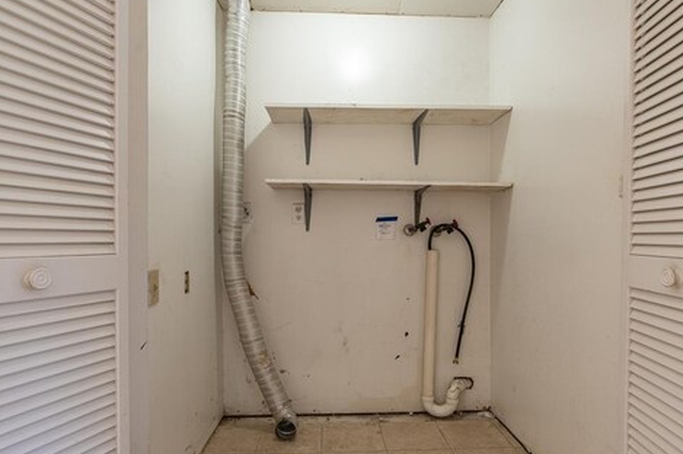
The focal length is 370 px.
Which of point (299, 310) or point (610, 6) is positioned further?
point (299, 310)

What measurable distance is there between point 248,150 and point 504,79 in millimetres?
1588

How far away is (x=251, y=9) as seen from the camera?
7.69 feet

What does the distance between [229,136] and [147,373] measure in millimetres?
1285

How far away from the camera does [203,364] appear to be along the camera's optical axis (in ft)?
6.37

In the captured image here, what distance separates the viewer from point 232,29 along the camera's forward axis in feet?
7.07

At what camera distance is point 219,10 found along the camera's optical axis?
229cm

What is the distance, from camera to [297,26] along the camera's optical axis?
7.76 ft

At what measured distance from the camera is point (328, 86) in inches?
92.6

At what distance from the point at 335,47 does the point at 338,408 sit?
2239 mm

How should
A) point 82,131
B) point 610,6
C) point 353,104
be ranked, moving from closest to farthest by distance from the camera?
point 82,131
point 610,6
point 353,104

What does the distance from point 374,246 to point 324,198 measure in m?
0.44

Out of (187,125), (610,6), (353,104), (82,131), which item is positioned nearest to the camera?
(82,131)

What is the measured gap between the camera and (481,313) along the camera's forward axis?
92.3 inches

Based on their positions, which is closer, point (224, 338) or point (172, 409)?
point (172, 409)

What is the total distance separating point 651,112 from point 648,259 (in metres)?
0.39

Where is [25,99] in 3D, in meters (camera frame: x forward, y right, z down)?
(0.81, -0.66, -0.27)

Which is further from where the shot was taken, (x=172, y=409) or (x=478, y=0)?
(x=478, y=0)

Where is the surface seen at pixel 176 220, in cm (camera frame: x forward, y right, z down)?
(167, -72, -2)

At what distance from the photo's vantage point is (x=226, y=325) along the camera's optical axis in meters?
2.26

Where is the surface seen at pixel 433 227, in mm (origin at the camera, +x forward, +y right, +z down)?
(2310, 572, 11)

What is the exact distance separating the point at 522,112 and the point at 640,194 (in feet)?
3.75

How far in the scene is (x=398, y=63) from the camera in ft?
7.85
